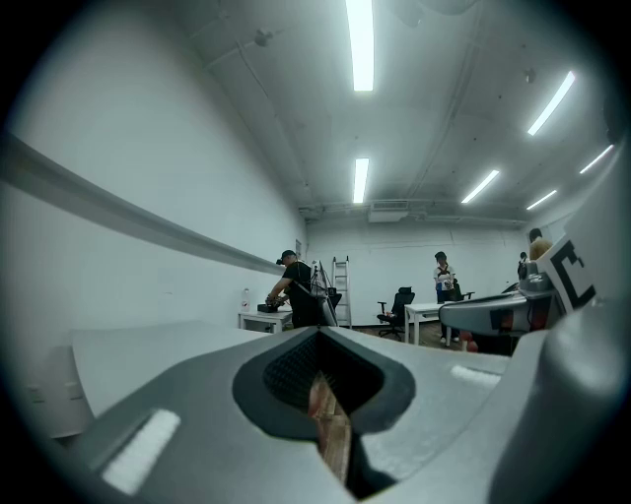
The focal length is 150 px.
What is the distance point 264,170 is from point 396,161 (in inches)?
93.64

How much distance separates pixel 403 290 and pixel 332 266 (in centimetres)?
180.3

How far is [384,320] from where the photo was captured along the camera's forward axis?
8.581 ft

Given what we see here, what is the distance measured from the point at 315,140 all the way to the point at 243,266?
2.162 metres

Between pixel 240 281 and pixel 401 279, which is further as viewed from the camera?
pixel 401 279

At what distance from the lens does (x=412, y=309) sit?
5.563 feet

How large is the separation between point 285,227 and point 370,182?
2060 mm

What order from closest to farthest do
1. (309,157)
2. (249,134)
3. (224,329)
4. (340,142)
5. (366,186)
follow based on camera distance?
(224,329) → (249,134) → (340,142) → (309,157) → (366,186)

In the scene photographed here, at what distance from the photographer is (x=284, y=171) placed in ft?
7.996

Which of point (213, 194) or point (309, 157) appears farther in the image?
point (309, 157)

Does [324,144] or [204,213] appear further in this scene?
[324,144]

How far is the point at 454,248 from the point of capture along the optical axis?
343.8 cm

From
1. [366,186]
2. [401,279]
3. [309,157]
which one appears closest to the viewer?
[309,157]

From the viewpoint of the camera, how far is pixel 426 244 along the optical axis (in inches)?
142.11

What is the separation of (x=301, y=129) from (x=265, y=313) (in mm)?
2578

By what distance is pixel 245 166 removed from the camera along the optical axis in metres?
1.589

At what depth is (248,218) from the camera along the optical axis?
5.502ft

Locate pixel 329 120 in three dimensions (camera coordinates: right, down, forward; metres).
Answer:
(0.176, -1.882, 1.706)

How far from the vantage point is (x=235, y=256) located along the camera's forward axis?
1595 mm

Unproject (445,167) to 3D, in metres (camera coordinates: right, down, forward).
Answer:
(2.659, -1.772, 2.286)

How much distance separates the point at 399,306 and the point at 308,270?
7.879 ft

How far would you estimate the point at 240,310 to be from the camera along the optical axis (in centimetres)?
156.7

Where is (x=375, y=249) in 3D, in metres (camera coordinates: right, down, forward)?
(1.533, -0.081, 3.810)
